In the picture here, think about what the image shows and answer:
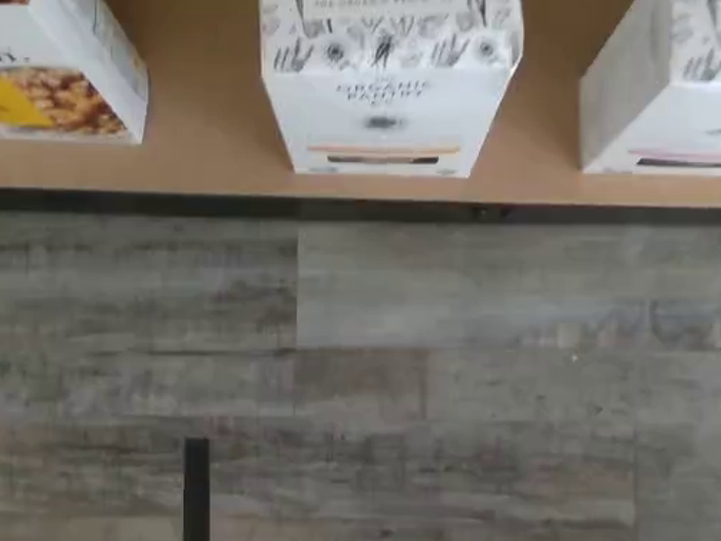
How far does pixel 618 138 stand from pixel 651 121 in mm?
36

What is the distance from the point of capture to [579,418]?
0.629 meters

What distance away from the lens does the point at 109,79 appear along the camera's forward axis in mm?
512

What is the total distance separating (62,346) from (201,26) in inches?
10.04

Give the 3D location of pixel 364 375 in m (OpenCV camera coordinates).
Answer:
(0.003, 0.078, 0.637)

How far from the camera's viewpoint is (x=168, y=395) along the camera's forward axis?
2.092 ft

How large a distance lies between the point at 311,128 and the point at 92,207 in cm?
24.6

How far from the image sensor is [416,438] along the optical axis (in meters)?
0.629

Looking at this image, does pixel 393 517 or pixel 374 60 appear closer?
pixel 374 60

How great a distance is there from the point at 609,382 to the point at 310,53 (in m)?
0.354

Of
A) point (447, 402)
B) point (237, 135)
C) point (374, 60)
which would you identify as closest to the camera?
point (374, 60)

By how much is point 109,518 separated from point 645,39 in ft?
1.561

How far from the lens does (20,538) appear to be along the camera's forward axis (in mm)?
623

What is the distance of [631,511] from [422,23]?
0.391m

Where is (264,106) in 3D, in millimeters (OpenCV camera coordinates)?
(-66, -112, 597)

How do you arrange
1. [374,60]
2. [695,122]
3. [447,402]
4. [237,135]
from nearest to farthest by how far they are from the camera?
1. [374,60]
2. [695,122]
3. [237,135]
4. [447,402]

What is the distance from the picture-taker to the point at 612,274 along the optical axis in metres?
0.648

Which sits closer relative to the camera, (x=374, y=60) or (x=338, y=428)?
(x=374, y=60)

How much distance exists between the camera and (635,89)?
0.465m

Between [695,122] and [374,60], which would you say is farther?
[695,122]

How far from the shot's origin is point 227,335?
2.115 feet

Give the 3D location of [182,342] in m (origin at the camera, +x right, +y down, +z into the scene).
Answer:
(-0.133, 0.054, 0.644)

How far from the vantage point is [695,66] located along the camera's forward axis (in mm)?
411
